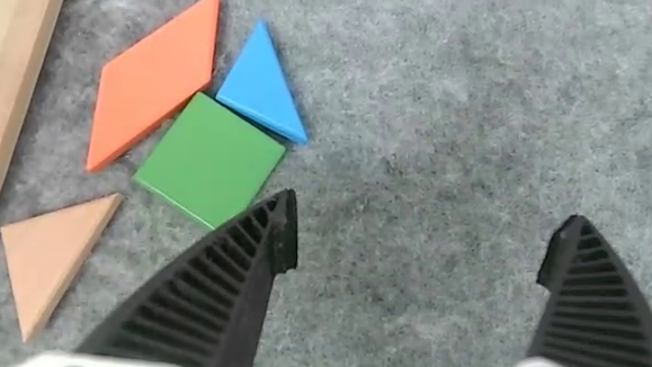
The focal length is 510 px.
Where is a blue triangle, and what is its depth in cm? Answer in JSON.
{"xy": [260, 86], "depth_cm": 17.6}
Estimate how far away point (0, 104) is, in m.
0.163
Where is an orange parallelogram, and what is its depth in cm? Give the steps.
Pixel: (152, 94)
Endpoints: (128, 48), (177, 112)
Apparent size = √((177 - 128)² + (112 - 48)²) = 81 px
True size ≈ 2.7 cm
Depth = focal length · true size / apparent size = 510 · 2.7 / 81 = 17.0 cm
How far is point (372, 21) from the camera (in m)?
0.196
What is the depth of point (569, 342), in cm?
8.4
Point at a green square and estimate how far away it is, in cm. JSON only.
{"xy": [212, 162], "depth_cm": 16.7}
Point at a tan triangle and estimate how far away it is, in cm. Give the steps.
Pixel: (54, 249)
Endpoints: (5, 225), (78, 271)
Apparent size = √((78 - 5)² + (271 - 225)²) = 86 px
True size ≈ 2.6 cm
Depth = focal length · true size / apparent size = 510 · 2.6 / 86 = 15.4 cm
